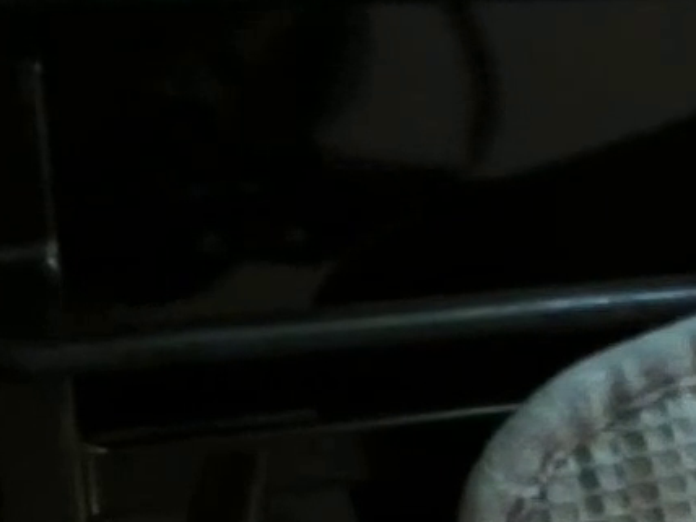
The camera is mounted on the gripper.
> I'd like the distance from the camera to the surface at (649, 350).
Approx. 0.184 m
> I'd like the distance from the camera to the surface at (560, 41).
Approx. 0.233 m
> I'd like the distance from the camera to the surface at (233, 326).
Approx. 0.175 m
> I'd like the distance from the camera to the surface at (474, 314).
Approx. 0.187 m
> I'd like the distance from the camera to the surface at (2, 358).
Approx. 0.177 m
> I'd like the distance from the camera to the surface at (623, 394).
Approx. 0.184 m
